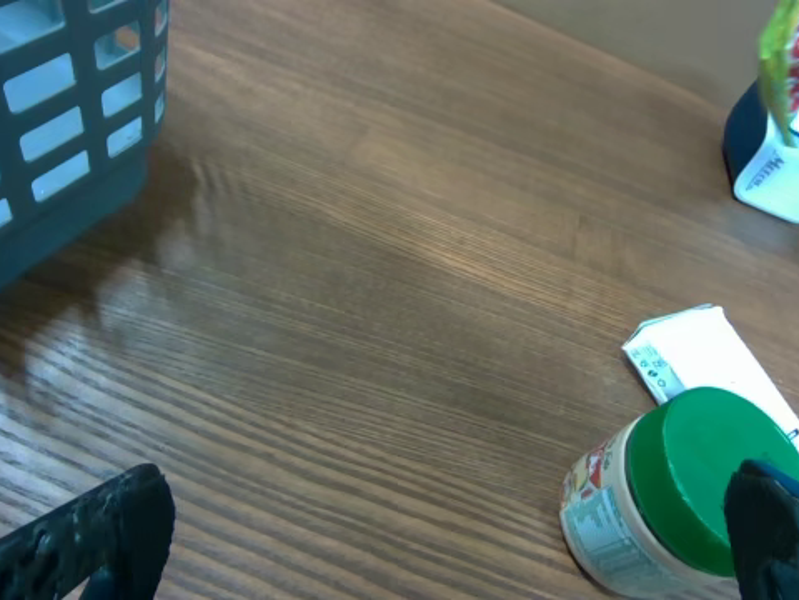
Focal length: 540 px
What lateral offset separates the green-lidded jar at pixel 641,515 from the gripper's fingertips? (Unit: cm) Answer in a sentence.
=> With respect to the gripper tips, the lateral displacement of the green-lidded jar at pixel 641,515 is 7.0 cm to the right.
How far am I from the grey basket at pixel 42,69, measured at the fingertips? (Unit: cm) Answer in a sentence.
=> Measured at the fingertips, my distance to the grey basket at pixel 42,69 is 19.0 cm.
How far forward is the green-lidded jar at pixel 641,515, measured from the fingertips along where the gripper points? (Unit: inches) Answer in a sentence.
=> Looking down the gripper's axis, the fingertips are behind the green-lidded jar at pixel 641,515 by 2.8 in.
